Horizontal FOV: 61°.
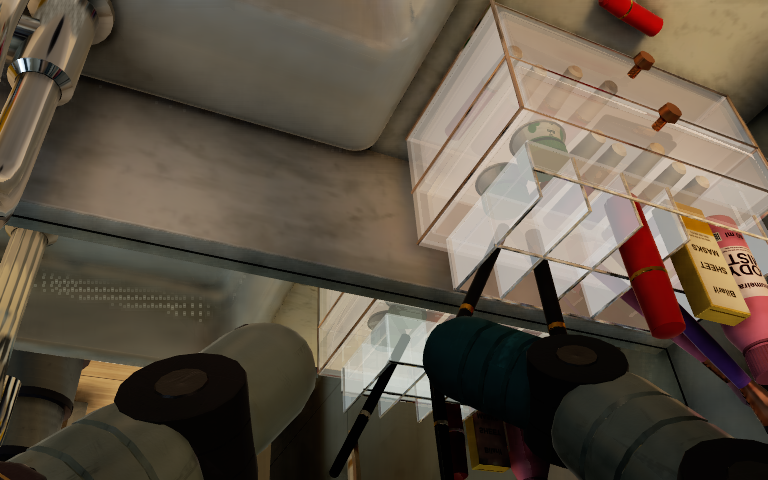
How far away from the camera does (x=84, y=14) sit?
15.52 inches

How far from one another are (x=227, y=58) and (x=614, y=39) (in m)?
0.273

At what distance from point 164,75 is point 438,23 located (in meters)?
0.192

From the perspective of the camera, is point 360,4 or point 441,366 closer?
point 441,366

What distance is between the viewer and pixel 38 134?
1.108 ft

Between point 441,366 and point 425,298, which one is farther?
point 425,298

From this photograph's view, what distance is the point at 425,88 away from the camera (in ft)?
1.625

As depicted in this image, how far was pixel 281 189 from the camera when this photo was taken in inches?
18.60

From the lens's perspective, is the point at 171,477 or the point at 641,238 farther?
the point at 641,238

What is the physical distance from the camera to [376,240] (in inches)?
18.97

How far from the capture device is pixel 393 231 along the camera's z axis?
495mm

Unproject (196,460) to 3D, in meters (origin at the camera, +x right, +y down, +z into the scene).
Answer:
(-0.042, 0.049, 0.148)

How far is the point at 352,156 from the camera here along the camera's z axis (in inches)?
20.73

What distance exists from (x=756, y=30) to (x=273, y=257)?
0.378 m

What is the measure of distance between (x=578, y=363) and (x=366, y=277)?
0.301 metres

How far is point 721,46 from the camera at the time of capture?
481 millimetres

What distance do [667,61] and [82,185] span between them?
1.367 ft

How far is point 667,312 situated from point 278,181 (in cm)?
27.1

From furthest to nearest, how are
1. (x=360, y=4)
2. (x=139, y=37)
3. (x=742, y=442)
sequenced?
(x=360, y=4) > (x=139, y=37) > (x=742, y=442)

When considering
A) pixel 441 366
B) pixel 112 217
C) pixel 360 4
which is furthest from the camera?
pixel 360 4

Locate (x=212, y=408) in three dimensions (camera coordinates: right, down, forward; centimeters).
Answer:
(-3.9, 3.8, 15.0)

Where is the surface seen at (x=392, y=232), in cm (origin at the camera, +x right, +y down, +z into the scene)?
(0.6, -0.6, 49.4)

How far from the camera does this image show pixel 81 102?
1.455 ft
